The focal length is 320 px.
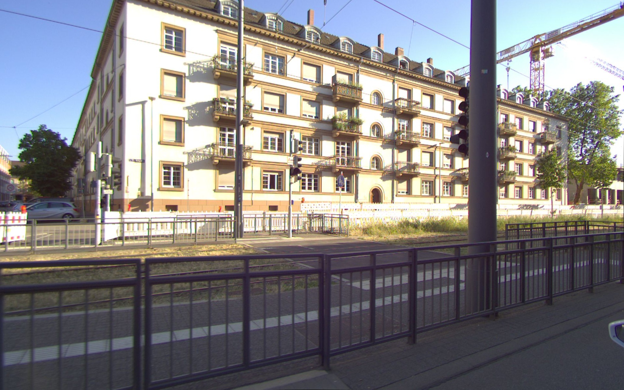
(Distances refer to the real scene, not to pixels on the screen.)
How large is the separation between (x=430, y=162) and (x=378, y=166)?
7.92 meters

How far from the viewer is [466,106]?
4303 mm

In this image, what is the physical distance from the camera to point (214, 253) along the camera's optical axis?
9091mm

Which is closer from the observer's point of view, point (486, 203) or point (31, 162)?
point (486, 203)

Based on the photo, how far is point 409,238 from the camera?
13.3 meters

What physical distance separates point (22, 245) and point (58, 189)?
29203mm

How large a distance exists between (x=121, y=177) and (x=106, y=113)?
9.67 m

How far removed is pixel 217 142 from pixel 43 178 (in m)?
23.4

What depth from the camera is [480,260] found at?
13.1ft

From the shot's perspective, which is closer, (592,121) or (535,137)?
(535,137)

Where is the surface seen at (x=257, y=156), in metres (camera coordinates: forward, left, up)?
(26.25, 4.64, 3.22)

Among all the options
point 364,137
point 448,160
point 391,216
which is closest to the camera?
point 391,216

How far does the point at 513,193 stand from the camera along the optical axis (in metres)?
45.7

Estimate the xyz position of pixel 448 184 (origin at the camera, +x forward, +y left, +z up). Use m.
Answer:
(39.06, -16.34, 1.50)

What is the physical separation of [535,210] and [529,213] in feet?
3.18

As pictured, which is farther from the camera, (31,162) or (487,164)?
(31,162)

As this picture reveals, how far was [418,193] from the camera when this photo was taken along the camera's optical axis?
35.6 meters

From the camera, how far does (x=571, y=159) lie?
57375 mm

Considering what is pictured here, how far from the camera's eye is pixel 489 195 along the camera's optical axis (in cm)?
417

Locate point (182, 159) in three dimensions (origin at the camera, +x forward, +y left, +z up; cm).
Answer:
(2338, 962, 268)

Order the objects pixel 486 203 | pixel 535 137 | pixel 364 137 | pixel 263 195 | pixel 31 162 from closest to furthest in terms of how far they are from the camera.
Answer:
pixel 486 203 < pixel 263 195 < pixel 364 137 < pixel 31 162 < pixel 535 137

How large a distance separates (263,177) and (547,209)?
24031 millimetres

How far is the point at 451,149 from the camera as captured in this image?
38533 mm
